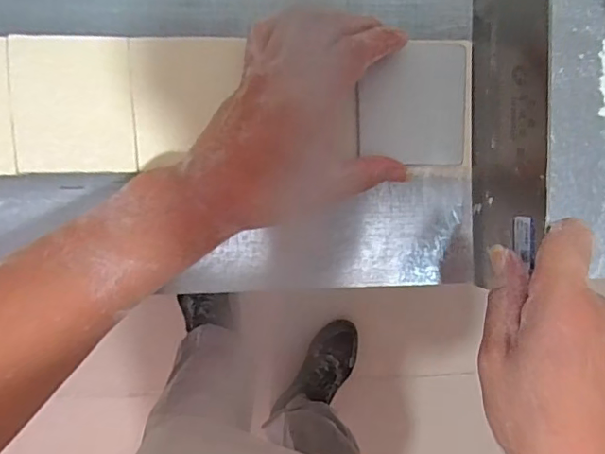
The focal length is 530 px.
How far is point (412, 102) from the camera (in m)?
0.373
